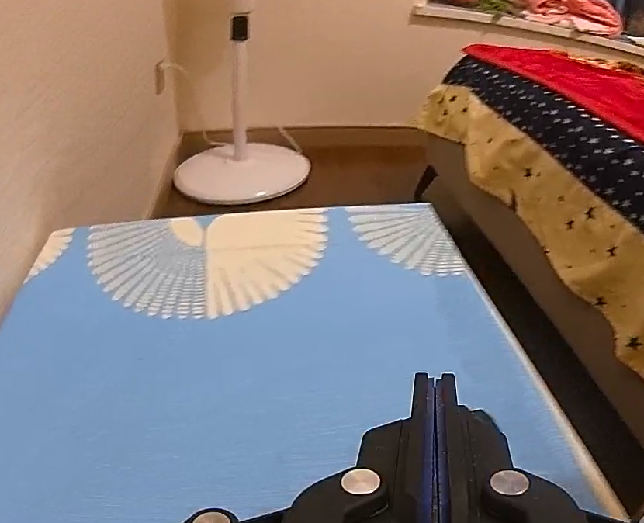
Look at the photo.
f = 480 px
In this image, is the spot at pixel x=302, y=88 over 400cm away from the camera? No.
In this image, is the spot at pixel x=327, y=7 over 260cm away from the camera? No.
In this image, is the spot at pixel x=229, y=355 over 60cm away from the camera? No.
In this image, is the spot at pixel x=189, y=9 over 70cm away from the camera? Yes.
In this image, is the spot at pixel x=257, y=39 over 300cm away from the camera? No.
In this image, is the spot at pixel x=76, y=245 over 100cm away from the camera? No.
